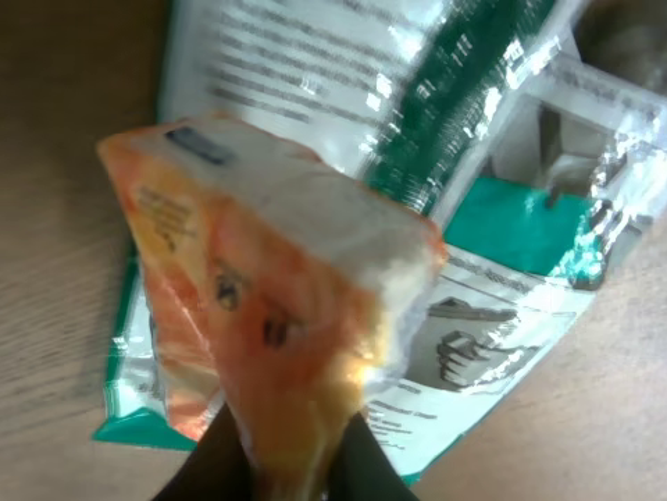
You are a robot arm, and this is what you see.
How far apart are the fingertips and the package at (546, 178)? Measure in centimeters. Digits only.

8.0

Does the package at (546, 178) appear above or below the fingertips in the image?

above

